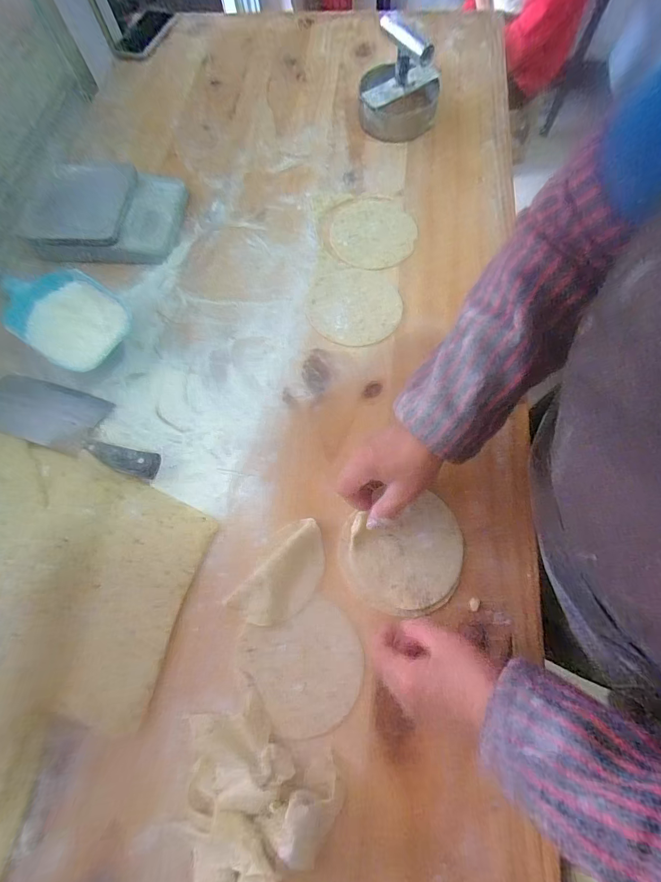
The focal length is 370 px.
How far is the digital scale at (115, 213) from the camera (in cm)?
57.8
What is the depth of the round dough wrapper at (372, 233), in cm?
57.6
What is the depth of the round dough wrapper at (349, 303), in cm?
53.4
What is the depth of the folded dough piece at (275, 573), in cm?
40.9
